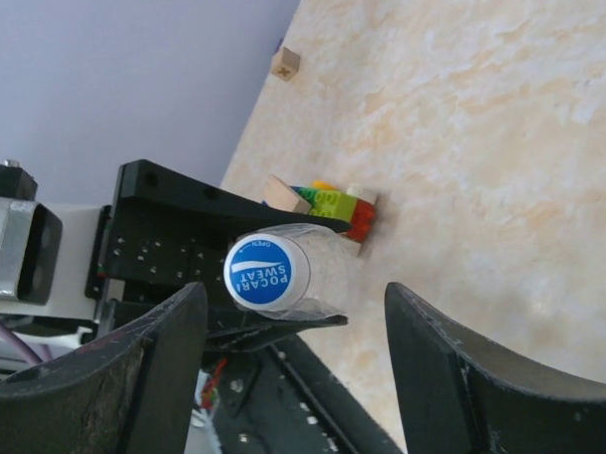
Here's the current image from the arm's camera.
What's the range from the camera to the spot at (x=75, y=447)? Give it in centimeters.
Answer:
Depth: 6 centimeters.
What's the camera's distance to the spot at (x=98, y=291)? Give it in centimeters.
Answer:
That's 22 centimeters.
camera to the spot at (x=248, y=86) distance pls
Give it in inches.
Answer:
The depth is 30 inches.
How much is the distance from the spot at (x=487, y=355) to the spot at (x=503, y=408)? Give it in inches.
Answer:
Estimated: 1 inch.
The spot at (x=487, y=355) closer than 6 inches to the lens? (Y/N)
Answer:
Y
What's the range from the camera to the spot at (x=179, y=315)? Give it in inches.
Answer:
4 inches.
